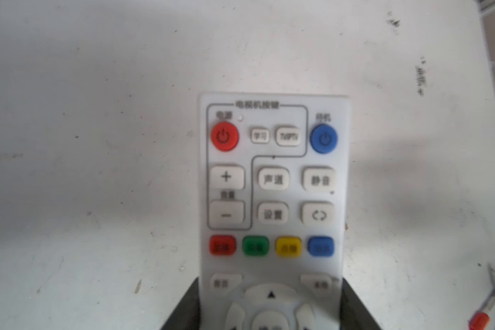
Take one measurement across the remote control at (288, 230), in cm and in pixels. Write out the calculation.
Physical span ≈ 4.5 cm
Endpoints: (200, 230), (343, 230)
Span in pixels = 343 − 200 = 143 px
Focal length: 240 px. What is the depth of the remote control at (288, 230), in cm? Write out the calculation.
Depth = focal length × physical span ÷ span in pixels = 240 × 4.5 ÷ 143 = 7.6 cm
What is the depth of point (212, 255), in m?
0.07
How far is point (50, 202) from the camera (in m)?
0.14
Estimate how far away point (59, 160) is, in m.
0.15
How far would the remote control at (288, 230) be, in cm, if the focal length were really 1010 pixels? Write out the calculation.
Depth = focal length × physical span ÷ span in pixels = 1010 × 4.5 ÷ 143 = 31.8 cm
